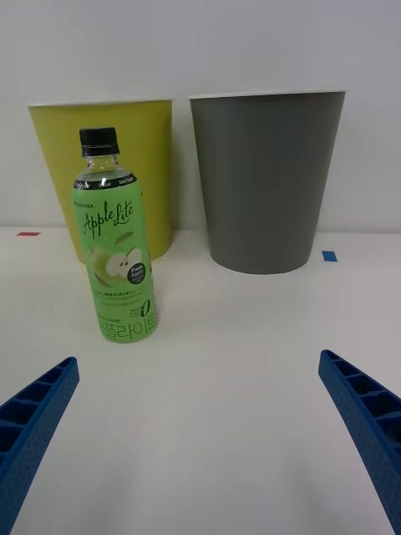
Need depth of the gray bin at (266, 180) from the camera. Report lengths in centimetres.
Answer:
It's 40.1 centimetres away.
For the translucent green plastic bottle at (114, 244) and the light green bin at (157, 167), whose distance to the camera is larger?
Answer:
The light green bin lies farther out.
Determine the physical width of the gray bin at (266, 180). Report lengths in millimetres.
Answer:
Around 168 millimetres, I'd say.
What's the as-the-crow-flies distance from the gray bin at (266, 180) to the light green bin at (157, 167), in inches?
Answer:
My estimate is 6.2 inches.
